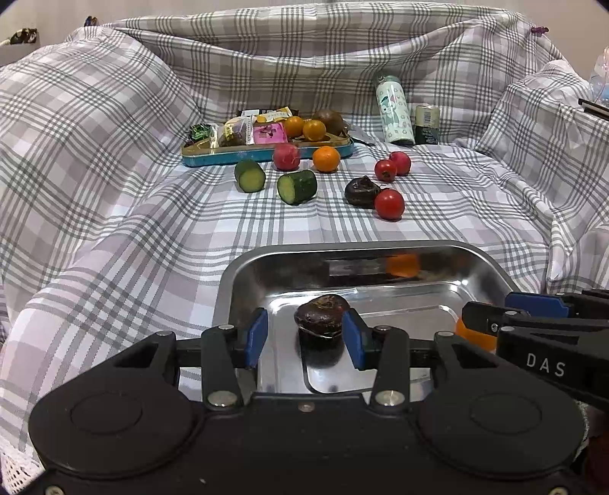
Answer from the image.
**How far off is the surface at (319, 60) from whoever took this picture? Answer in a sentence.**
In camera coordinates, the surface at (319, 60) has a depth of 51 centimeters.

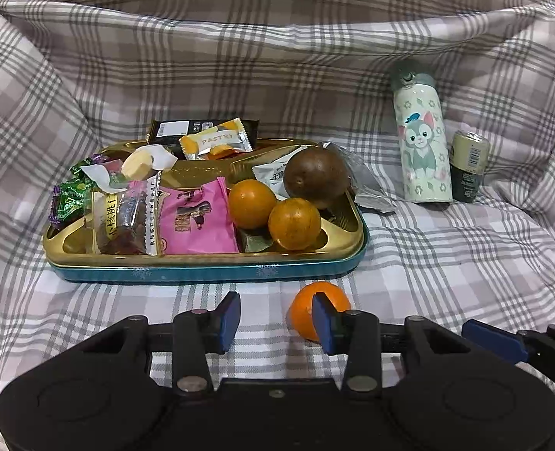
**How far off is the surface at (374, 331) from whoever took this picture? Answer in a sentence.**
In camera coordinates, the surface at (374, 331) has a depth of 9 centimeters.

